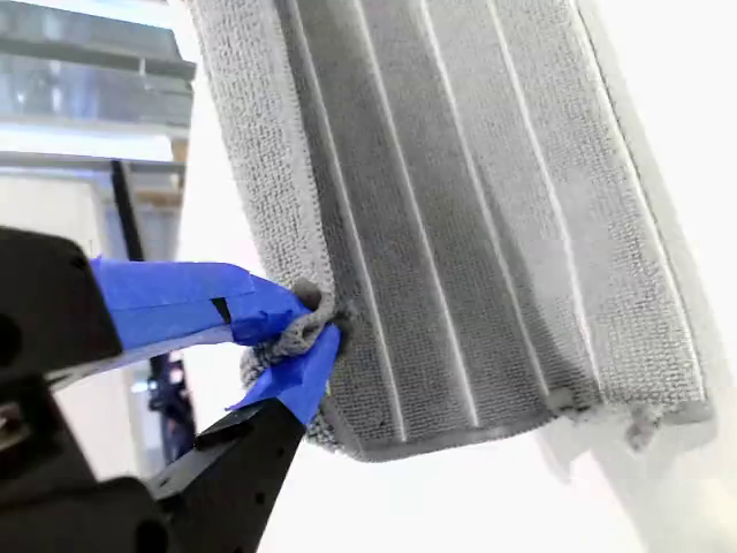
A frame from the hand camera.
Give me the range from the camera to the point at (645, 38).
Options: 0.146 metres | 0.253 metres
0.146 metres
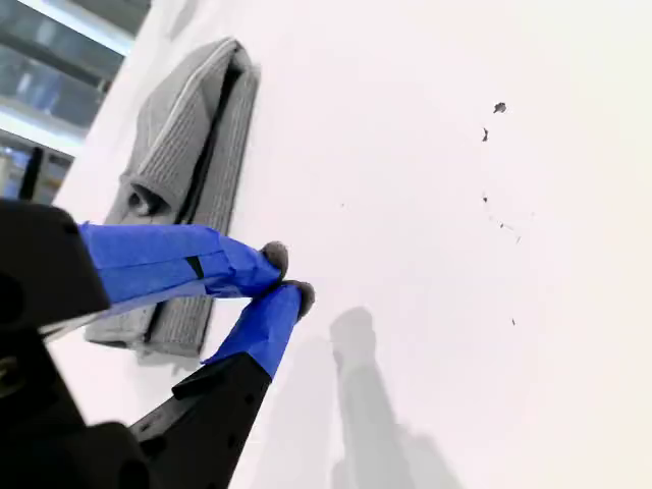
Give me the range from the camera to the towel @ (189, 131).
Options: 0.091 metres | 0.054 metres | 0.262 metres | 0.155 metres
0.262 metres
